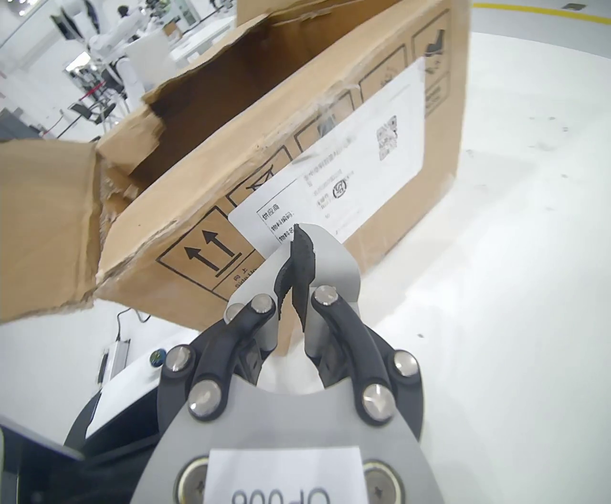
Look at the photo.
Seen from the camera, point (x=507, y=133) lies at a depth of 216 millimetres.
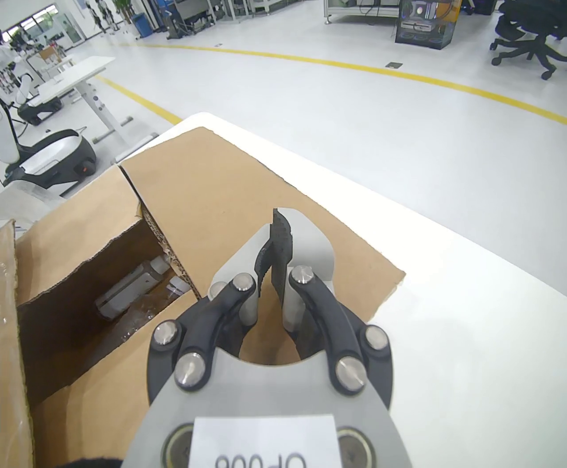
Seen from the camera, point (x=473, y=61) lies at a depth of 1539 millimetres.
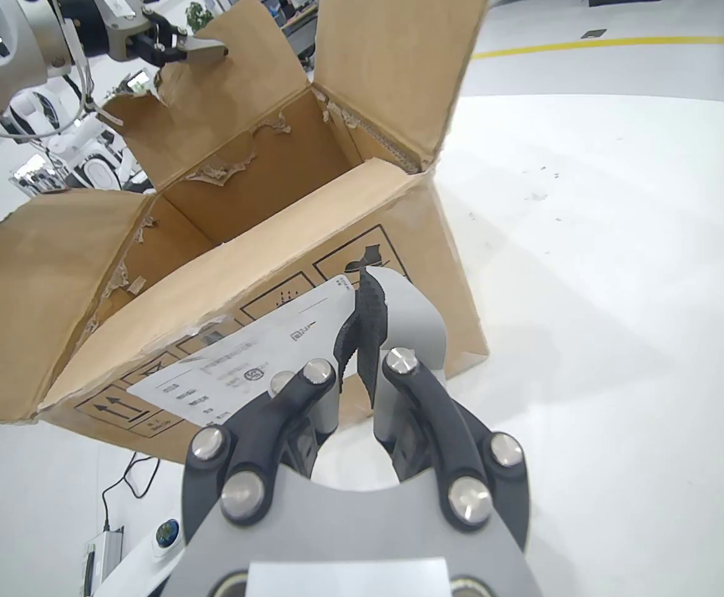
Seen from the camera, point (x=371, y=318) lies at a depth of 108 millimetres.
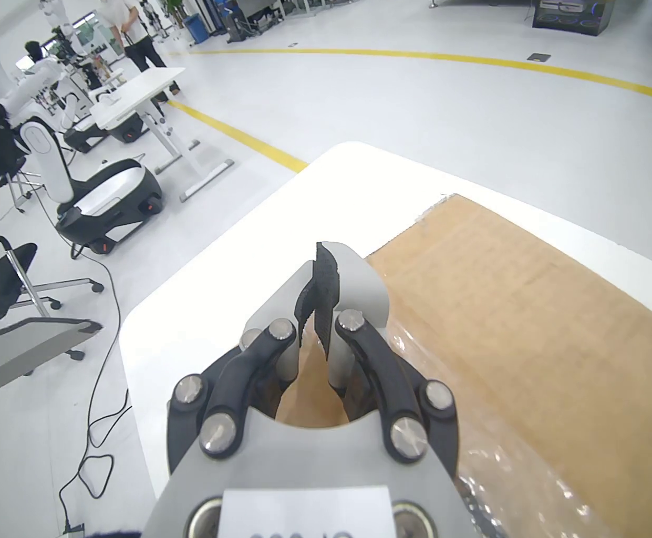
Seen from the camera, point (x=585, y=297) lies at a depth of 119 millimetres.
